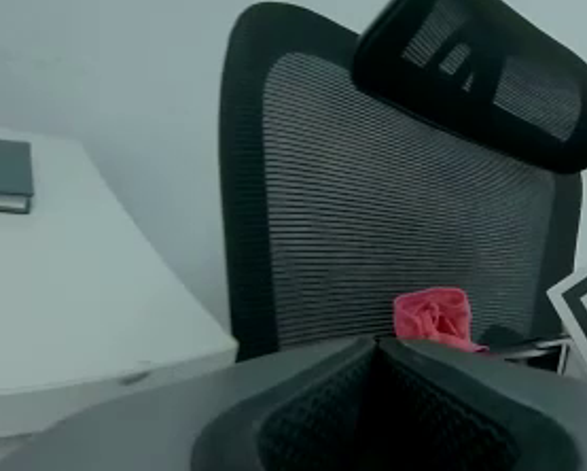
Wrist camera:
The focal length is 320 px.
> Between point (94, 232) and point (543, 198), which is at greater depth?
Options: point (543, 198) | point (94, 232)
point (543, 198)
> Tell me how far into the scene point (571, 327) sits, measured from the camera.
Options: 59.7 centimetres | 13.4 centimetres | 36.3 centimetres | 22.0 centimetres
13.4 centimetres
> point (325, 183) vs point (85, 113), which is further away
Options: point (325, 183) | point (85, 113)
point (85, 113)
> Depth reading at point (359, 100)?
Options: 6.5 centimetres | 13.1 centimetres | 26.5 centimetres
26.5 centimetres
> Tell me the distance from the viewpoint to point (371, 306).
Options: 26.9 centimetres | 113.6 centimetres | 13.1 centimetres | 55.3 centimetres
26.9 centimetres
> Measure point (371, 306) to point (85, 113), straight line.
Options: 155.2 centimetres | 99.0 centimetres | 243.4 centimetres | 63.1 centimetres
63.1 centimetres
